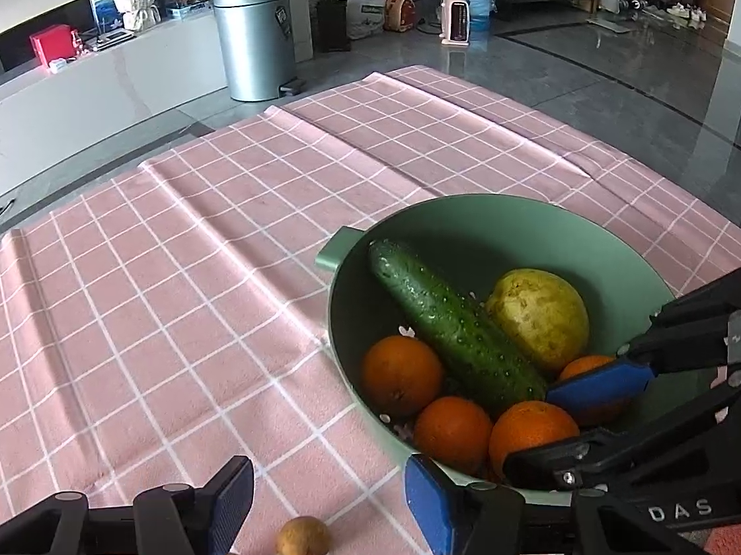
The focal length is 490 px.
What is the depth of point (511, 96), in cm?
146.4
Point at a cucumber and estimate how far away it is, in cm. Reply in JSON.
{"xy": [496, 376], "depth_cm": 24.5}
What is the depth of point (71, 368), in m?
0.324
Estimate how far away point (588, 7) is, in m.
2.511
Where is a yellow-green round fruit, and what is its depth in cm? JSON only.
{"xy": [537, 308], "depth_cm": 25.6}
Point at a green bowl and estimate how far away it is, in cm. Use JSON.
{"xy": [470, 236], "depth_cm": 29.8}
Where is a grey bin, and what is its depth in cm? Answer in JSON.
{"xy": [254, 22], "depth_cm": 127.7}
